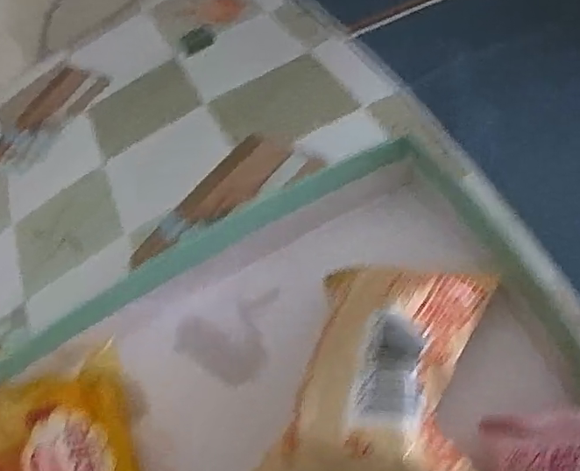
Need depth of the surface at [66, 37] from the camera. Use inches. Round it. 15 inches
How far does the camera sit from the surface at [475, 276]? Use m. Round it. 0.19 metres
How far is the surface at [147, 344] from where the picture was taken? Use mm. 224 millimetres
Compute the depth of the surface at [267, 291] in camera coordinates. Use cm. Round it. 22 centimetres
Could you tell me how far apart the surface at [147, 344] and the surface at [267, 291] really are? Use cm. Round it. 6 centimetres
